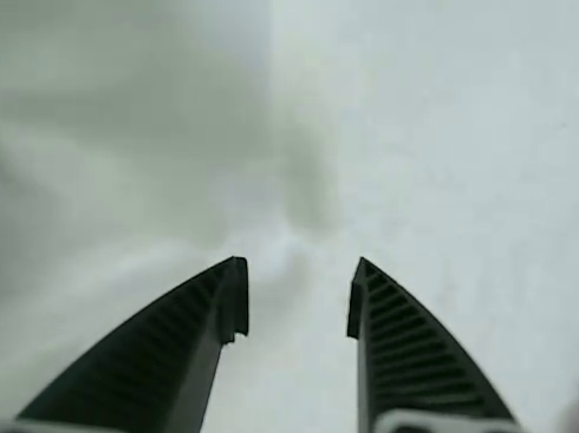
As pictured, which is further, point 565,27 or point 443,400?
point 565,27

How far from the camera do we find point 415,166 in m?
0.133

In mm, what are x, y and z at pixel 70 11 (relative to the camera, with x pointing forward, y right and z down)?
(116, -49, -46)

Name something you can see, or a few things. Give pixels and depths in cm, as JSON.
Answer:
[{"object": "white shirt", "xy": [64, 153], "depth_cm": 13.0}]

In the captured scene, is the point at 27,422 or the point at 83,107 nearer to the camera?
the point at 27,422

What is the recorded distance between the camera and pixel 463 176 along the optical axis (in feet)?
0.441

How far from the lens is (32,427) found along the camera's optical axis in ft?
0.250

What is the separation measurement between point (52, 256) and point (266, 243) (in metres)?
0.057

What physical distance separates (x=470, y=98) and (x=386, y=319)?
56 mm

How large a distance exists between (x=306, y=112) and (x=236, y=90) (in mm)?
17

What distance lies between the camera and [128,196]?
135 mm

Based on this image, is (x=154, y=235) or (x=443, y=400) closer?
(x=443, y=400)

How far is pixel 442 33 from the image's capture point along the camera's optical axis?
0.120 metres

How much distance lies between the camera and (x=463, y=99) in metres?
0.126

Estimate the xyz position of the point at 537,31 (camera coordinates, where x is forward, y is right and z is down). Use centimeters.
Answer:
(12.1, 5.5, -4.1)

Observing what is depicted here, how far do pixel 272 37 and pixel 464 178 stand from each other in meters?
0.058

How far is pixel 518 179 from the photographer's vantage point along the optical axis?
0.135 m

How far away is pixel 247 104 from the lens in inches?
4.95
